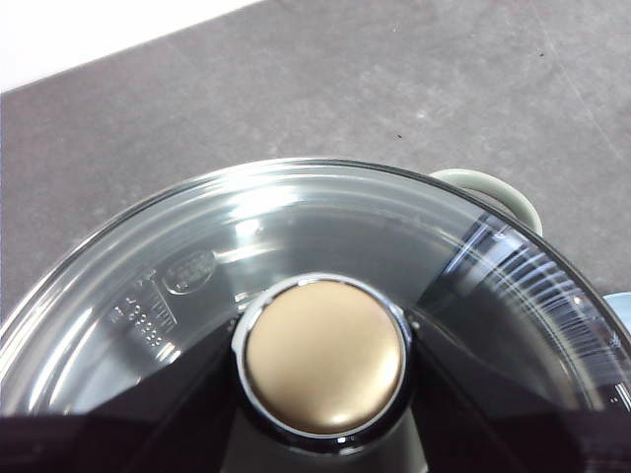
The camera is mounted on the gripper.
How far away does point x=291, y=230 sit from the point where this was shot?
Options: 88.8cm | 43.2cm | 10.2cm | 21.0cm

21.0cm

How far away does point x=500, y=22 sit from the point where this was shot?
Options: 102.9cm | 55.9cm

55.9cm

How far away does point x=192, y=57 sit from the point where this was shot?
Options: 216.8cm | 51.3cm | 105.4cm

51.3cm

